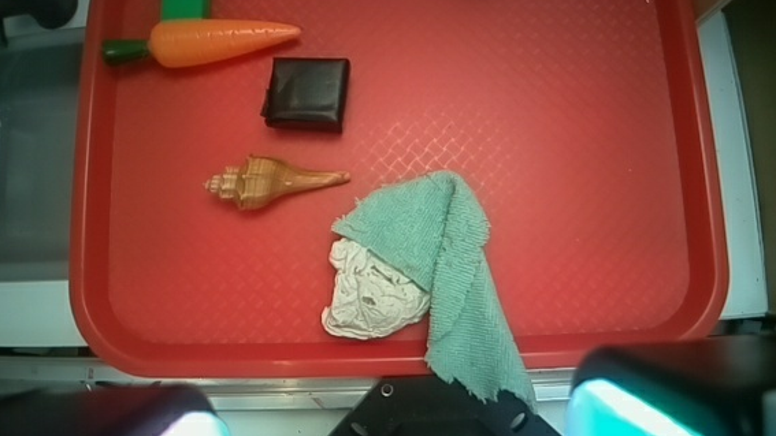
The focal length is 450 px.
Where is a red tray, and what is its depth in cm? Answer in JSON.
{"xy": [604, 170], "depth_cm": 28.3}
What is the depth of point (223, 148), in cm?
28.1
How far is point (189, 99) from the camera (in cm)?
28.3
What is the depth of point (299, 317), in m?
0.275
